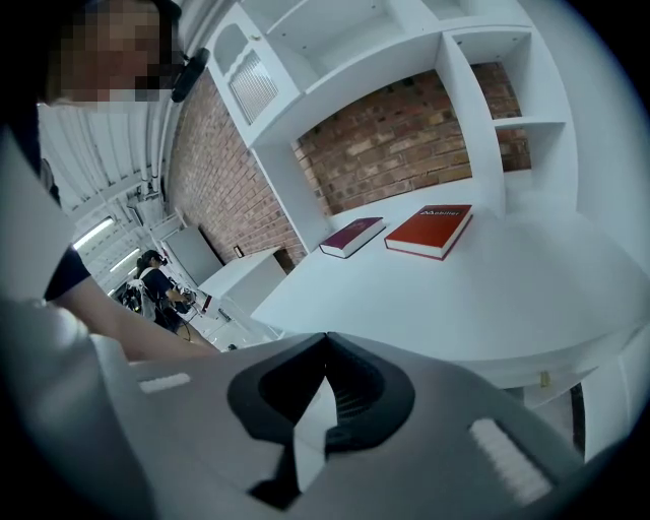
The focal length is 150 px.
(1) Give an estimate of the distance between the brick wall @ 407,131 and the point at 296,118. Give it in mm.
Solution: It comes to 428 mm.
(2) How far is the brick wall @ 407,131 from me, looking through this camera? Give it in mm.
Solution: About 459 mm from the camera.
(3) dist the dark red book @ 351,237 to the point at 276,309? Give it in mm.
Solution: Roughly 327 mm in a straight line.
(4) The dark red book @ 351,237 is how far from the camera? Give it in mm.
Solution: It's 505 mm away.
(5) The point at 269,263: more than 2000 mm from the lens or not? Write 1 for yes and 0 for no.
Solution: 0
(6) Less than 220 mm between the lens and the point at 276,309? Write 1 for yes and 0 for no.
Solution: 0
